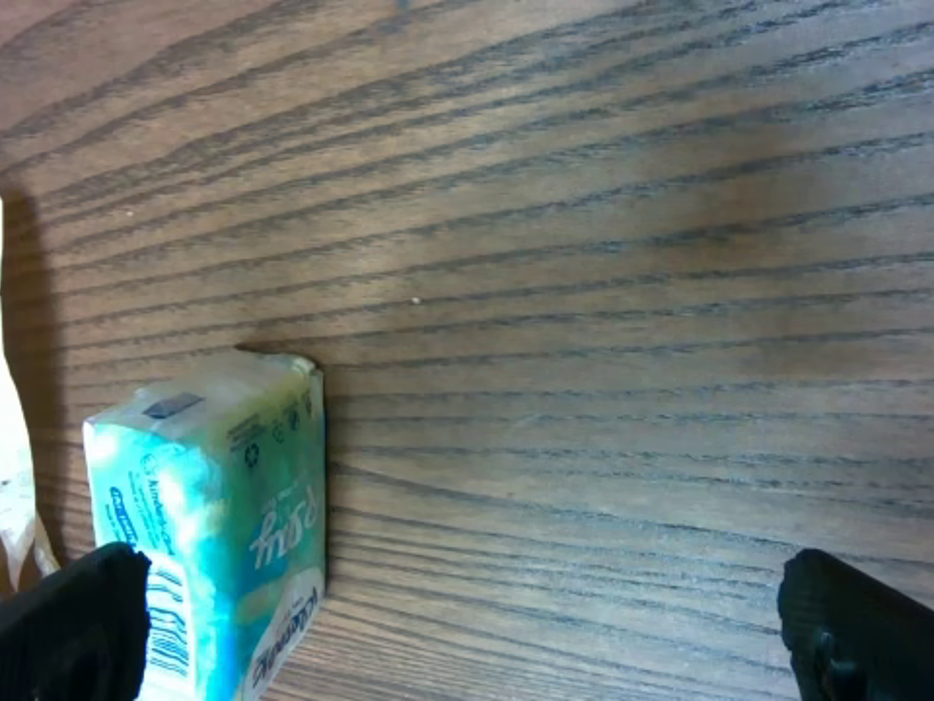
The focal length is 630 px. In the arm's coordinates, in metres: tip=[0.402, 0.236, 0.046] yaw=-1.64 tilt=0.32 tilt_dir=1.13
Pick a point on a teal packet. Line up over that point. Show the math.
Teal packet: pixel (207, 448)
Spot straight below the gripper: (549, 437)
Gap right in the picture ≈ -0.056 m
Gap up in the picture ≈ 0.008 m
Picture right, in the arm's axes = (cos(yaw), sin(yaw)) = (cos(-1.64), sin(-1.64)) = (-0.069, -0.998)
Picture up, in the arm's axes = (-sin(yaw), cos(yaw)) = (0.998, -0.069)
Move = gap right × picture right + gap up × picture up = -0.056 × (-0.069, -0.998) + 0.008 × (0.998, -0.069) = (0.012, 0.055) m
Goal = tip + move = (0.402, 0.236) + (0.012, 0.055) = (0.414, 0.291) m
Length of the move = √(0.012² + 0.055²) = 0.056 m
Lined up before moving (within 0.02 m)? 0.056 ≥ 0.02, so no
